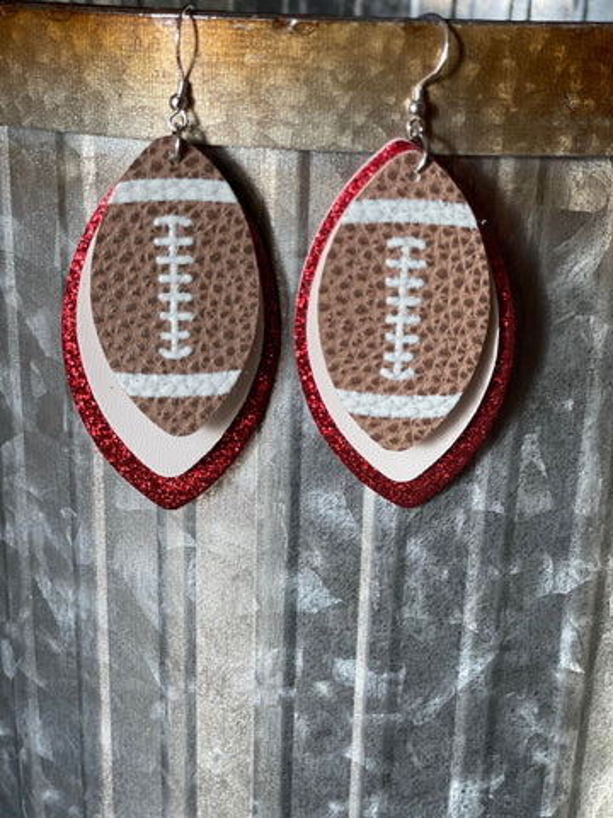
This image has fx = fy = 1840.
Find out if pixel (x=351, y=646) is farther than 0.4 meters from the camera no
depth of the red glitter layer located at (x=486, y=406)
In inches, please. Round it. 11 inches, roughly.
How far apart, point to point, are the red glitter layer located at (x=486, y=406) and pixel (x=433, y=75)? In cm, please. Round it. Around 5 centimeters, point to point.
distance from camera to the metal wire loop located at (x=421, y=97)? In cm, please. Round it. Around 27 centimeters.
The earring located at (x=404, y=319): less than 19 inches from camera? yes
